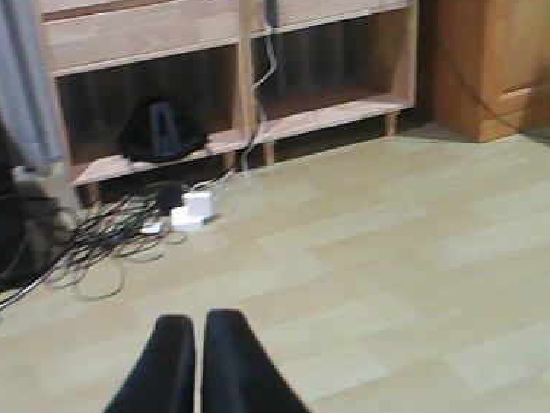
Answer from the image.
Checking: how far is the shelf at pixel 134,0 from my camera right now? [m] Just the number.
1.95
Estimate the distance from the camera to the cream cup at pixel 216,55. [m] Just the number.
Not in frame
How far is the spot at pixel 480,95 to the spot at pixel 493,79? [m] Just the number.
0.06
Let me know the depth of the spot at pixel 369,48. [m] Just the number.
2.66
